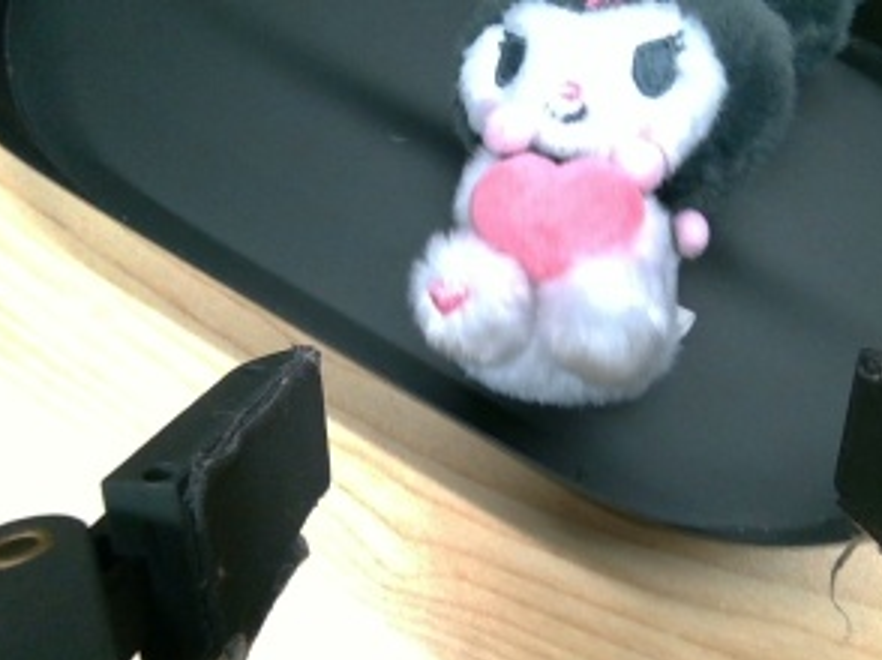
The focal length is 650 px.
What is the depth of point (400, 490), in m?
0.159
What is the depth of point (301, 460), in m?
0.088
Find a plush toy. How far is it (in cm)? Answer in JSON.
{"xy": [628, 94], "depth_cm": 12.7}
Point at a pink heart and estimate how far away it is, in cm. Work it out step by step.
Location: (556, 214)
Edge pixels: (484, 237), (628, 177)
Span in the image = √((628 - 484)² + (237 - 177)²) = 156 px
Real span ≈ 2.9 cm
Depth = focal length · real span / span in the image = 650 · 2.9 / 156 = 12.1 cm
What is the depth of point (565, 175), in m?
0.122
